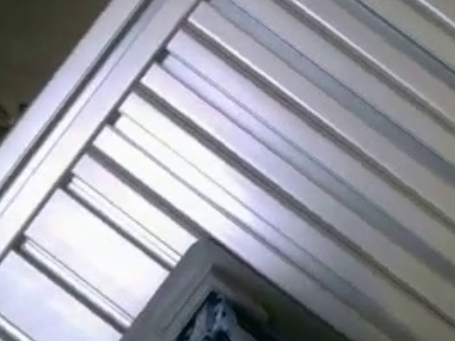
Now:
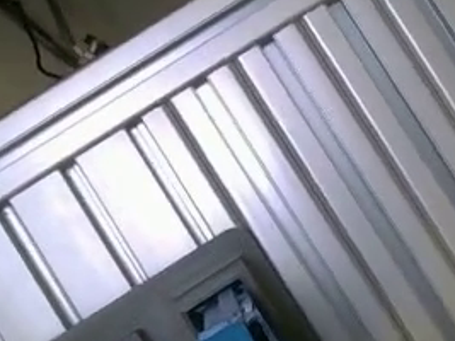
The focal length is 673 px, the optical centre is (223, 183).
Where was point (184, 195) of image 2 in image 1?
[140, 228]
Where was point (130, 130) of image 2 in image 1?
[66, 186]
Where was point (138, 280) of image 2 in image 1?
[126, 324]
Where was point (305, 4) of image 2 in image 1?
[187, 5]
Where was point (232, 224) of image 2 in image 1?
[194, 239]
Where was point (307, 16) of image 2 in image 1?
[192, 17]
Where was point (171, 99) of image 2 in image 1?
[93, 143]
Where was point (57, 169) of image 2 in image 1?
[11, 249]
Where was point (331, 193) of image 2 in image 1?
[277, 175]
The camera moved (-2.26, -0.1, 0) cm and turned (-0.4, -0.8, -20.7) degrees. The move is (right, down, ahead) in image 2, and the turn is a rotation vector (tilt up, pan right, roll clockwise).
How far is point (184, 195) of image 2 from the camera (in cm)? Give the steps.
In image 1: (140, 228)
Lens distortion: small
Corrected for the turn = (140, 228) rotated by (0.4, 0.8, 20.7) degrees = (140, 193)
Parallax in x = 140 - 184 = -44 px
Pixels from centre = 140 - 223 = -83 px
Depth = (focal length * move right - pixels from centre * move ahead) / parallax = (673 * (-2.26) - (-83) * 0) / (-44) = (-1520.98 - 0) / (-44) = -1520.98 / (-44) = 34.6 cm
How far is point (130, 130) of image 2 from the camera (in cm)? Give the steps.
In image 1: (66, 186)
Lens distortion: small
Corrected for the turn = (66, 186) rotated by (0.4, 0.8, 20.7) degrees = (86, 128)
Parallax in x = 86 - 130 = -44 px
Pixels from centre = 86 - 223 = -137 px
Depth = (focal length * move right - pixels from centre * move ahead) / parallax = (673 * (-2.26) - (-137) * 0) / (-44) = (-1520.98 - 0) / (-44) = -1520.98 / (-44) = 34.6 cm
